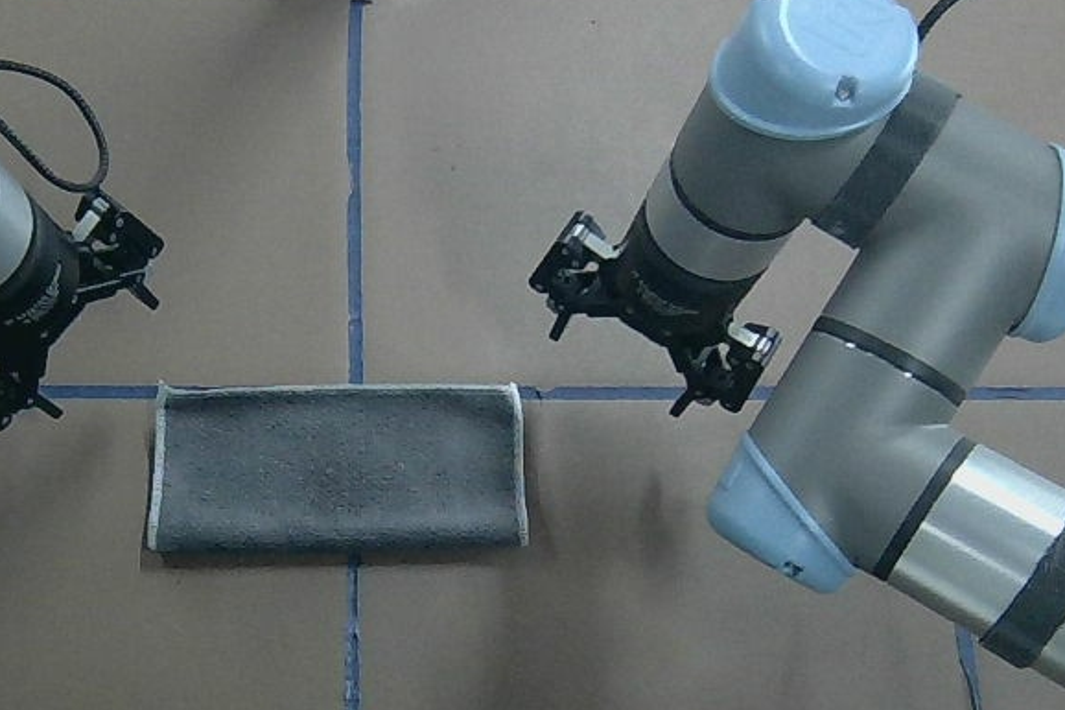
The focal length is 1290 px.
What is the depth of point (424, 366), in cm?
90.5
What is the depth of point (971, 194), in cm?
55.1
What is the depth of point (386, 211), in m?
0.948
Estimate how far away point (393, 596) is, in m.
0.847
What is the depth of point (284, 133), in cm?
97.8
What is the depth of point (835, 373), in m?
0.577
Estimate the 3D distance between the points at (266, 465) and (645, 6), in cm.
49.6
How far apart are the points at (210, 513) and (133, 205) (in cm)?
25.6
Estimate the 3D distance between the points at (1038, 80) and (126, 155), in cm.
70.5
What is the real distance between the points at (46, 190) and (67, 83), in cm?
9.5
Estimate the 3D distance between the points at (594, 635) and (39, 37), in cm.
63.2
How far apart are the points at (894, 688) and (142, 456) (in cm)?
51.7
